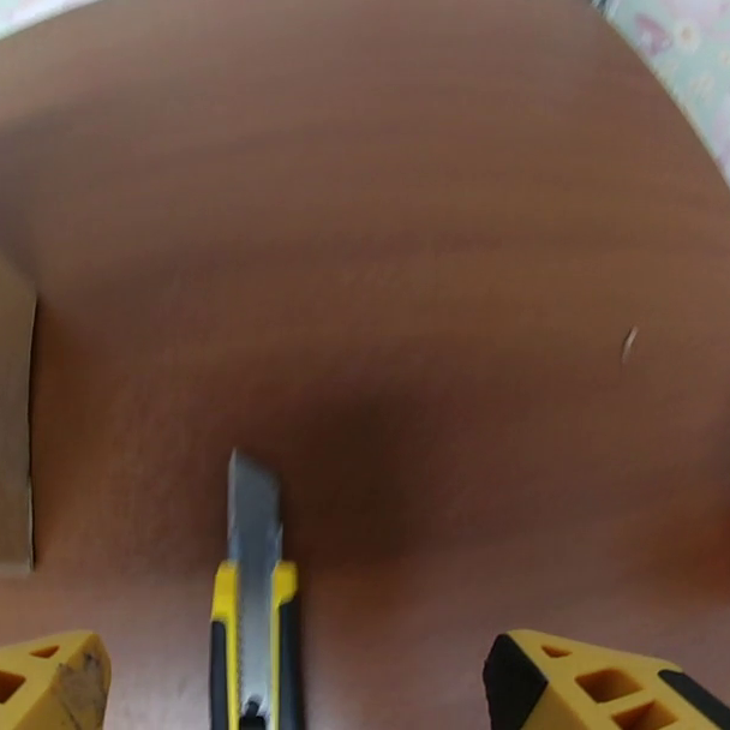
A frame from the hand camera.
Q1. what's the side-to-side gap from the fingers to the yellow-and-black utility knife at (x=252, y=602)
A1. 2.2 cm to the left.

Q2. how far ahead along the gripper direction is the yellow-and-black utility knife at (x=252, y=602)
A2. 6.3 cm.

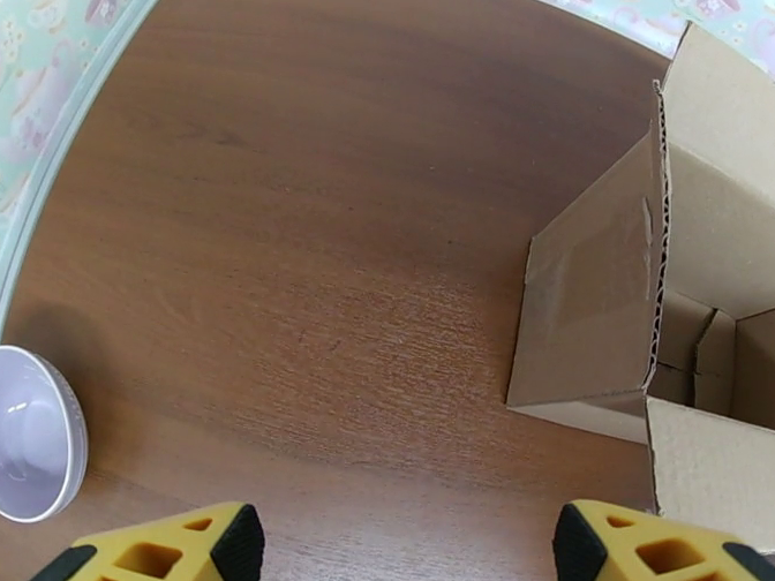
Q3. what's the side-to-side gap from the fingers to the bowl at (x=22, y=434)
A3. 28.6 cm to the left.

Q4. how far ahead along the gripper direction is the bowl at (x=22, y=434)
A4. 11.3 cm.

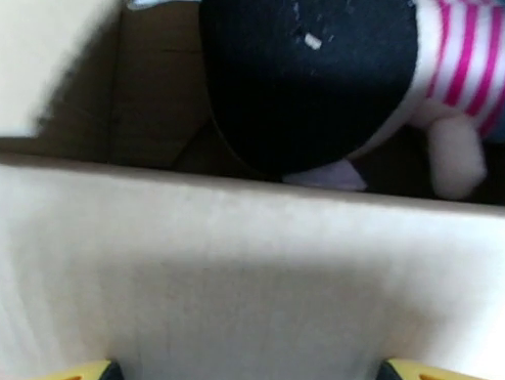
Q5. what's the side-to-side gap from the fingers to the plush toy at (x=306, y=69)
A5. 1.5 cm to the right.

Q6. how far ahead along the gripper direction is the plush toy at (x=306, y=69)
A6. 7.8 cm.

